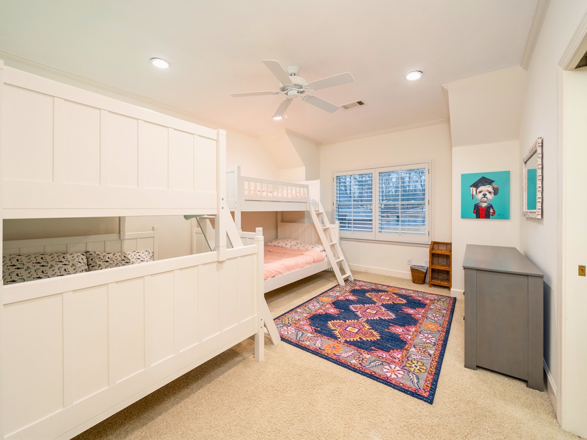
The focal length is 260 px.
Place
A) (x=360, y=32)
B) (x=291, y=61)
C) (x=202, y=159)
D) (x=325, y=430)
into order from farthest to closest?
(x=291, y=61) > (x=360, y=32) > (x=202, y=159) > (x=325, y=430)

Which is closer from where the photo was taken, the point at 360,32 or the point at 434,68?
the point at 360,32

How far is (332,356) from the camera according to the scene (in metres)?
2.18

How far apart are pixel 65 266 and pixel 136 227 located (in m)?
1.07

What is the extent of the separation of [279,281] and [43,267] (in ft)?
7.41

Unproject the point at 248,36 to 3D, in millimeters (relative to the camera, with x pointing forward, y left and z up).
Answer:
(2159, 376, 1534)

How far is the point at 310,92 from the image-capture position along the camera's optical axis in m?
2.76

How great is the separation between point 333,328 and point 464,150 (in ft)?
9.78

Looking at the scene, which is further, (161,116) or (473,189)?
(473,189)

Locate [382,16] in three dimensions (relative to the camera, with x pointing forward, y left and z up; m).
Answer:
(1.94, -0.67, 1.53)

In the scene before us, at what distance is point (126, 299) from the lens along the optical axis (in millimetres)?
1342

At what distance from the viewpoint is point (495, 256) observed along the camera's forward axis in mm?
2408

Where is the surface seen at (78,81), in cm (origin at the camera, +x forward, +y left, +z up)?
(279, 232, 150)

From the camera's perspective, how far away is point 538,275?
5.77 feet

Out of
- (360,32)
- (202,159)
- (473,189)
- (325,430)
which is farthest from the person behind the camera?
(473,189)

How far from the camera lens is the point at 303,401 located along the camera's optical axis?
65.8 inches

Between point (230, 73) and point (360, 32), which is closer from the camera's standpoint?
point (360, 32)

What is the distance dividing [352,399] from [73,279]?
1736 mm

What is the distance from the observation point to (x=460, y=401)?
5.45 ft

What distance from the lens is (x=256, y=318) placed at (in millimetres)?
2125

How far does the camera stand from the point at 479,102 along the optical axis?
3.00 metres

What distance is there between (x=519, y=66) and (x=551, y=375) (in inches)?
110

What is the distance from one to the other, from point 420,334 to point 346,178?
329 cm
